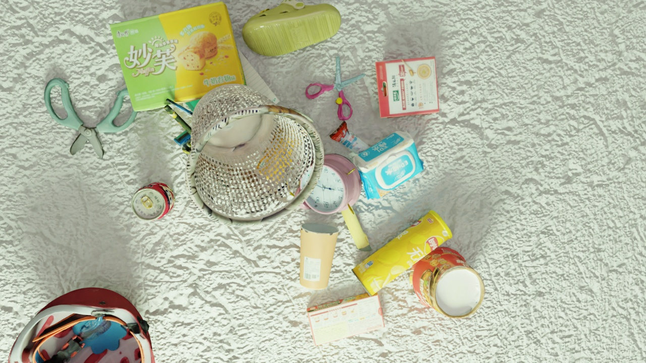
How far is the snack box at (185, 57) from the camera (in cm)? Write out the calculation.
Opposite edges: (121, 69), (235, 42)
True size parallel to the image plane: about 21.6 cm
Size in pixels = sqrt((235 - 121)^2 + (69 - 42)^2) = 117 px
Focal length: about 460 px
Depth = focal length * true size / size in pixels = 460 * 21.6 / 117 = 84.9 cm
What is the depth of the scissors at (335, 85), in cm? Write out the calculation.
Opposite edges: (307, 85), (351, 115)
True size parallel to the image plane: about 10.9 cm
Size in pixels = sqrt((351 - 307)^2 + (115 - 85)^2) = 53 px
Depth = focal length * true size / size in pixels = 460 * 10.9 / 53 = 94.6 cm
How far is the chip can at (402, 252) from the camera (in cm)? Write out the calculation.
Opposite edges: (361, 282), (444, 221)
True size parallel to the image plane: about 21.5 cm
Size in pixels = sqrt((444 - 361)^2 + (282 - 221)^2) = 103 px
Depth = focal length * true size / size in pixels = 460 * 21.5 / 103 = 96.0 cm
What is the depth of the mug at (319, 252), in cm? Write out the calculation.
Opposite edges: (321, 223), (308, 288)
True size parallel to the image plane: about 13.5 cm
Size in pixels = sqrt((321 - 308)^2 + (288 - 223)^2) = 66 px
Depth = focal length * true size / size in pixels = 460 * 13.5 / 66 = 94.1 cm
